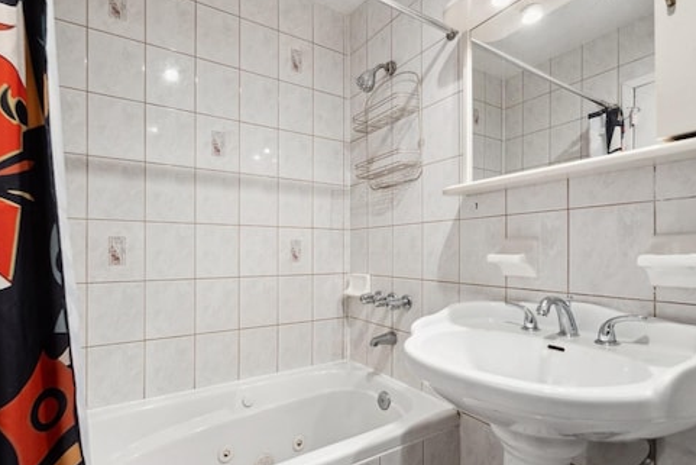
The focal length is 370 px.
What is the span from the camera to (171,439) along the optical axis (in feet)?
4.55

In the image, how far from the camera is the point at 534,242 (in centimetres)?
120

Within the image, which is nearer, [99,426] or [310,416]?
[99,426]

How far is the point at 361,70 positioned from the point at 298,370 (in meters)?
1.62

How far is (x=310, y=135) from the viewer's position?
1.96 meters

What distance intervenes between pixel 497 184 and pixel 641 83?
1.33 feet

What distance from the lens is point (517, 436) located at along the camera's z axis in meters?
0.81

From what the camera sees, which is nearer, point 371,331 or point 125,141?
point 125,141

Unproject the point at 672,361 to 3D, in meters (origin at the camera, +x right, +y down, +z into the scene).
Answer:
(0.72, 0.29, 0.82)

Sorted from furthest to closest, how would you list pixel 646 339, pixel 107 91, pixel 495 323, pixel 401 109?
pixel 401 109, pixel 107 91, pixel 495 323, pixel 646 339

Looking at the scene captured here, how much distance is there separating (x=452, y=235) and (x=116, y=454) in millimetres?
1532

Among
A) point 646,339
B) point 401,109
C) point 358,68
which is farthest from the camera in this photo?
point 358,68

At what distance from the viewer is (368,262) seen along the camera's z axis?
192cm

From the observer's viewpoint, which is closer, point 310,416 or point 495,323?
point 495,323

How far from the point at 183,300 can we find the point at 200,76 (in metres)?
0.99

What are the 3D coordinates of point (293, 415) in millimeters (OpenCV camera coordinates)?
(-260, 860, 1673)

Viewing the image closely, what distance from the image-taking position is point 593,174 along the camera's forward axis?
3.49 feet

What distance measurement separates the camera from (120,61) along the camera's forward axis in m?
1.51

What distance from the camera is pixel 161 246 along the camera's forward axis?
1.54 m

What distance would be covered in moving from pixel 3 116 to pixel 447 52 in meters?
1.47

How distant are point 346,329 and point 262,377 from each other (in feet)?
1.73

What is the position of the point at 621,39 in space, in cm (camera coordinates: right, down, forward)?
(69, -48, 99)

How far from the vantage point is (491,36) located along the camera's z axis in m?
1.34
